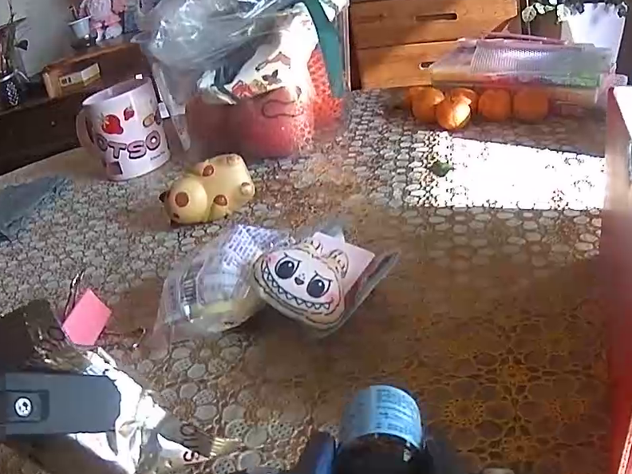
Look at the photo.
Query: Want the grey cloth at 6,215 closer to the image centre? Push it from which side, left or right?
Options: right | left
Result: left
Query: If this photo were rotated 90 degrees counterclockwise, would the grey cloth at 6,215 end up nearer the bottom or top?
Options: bottom | top
Result: bottom
